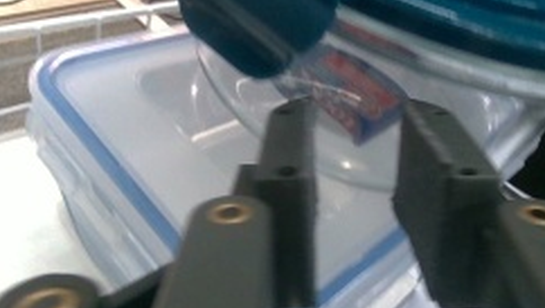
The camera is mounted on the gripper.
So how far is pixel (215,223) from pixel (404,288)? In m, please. approximately 0.414 m
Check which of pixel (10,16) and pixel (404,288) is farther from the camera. pixel (10,16)
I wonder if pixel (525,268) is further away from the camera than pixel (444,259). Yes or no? no
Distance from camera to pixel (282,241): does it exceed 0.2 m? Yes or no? no
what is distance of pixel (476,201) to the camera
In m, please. approximately 0.079 m
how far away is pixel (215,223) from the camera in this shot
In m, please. approximately 0.077 m
